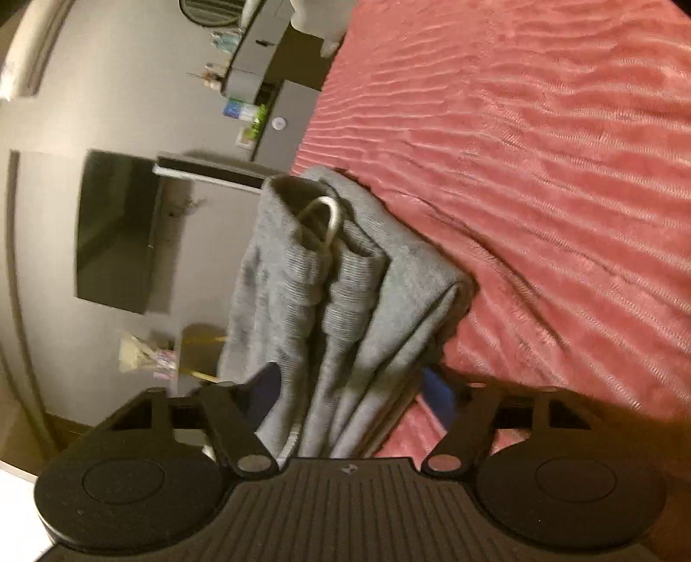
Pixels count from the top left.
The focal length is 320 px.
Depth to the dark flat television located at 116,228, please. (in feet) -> ~5.1 feet
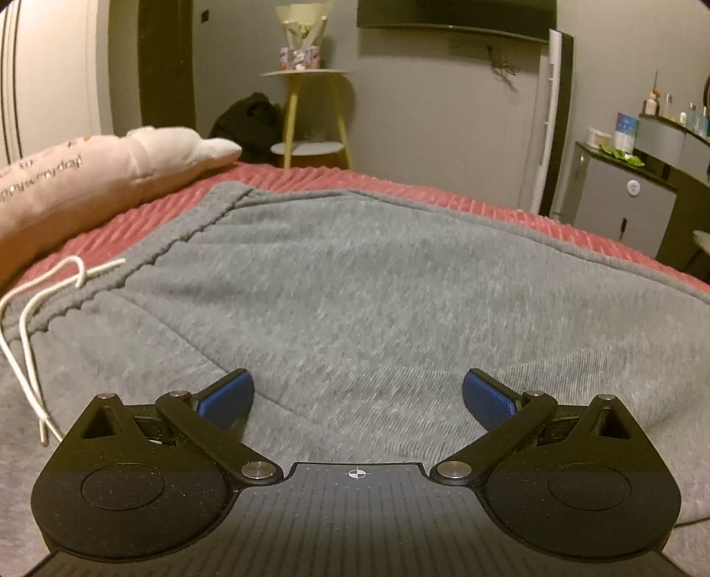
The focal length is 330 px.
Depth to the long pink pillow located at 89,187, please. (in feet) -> ~1.0 feet
